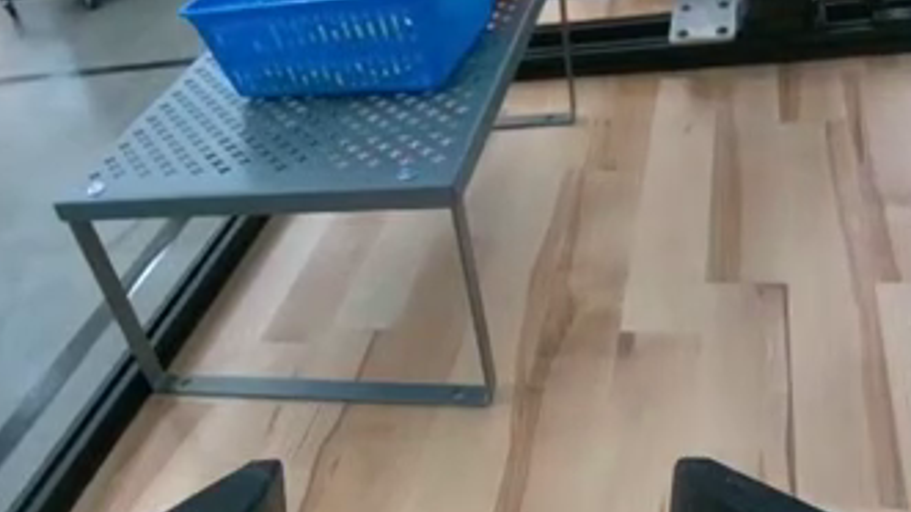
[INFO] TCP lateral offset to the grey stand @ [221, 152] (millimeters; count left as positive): 106
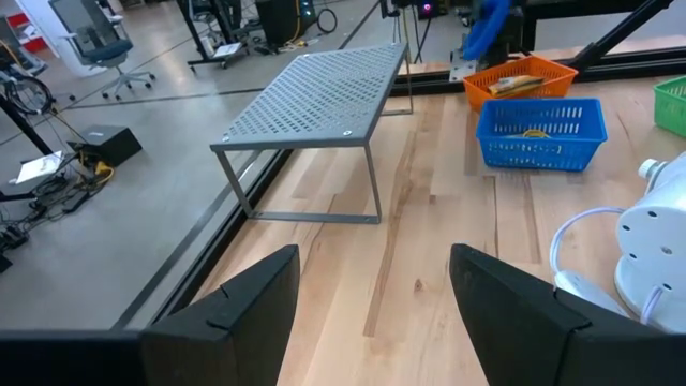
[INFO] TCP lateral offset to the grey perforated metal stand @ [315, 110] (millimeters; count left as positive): 52
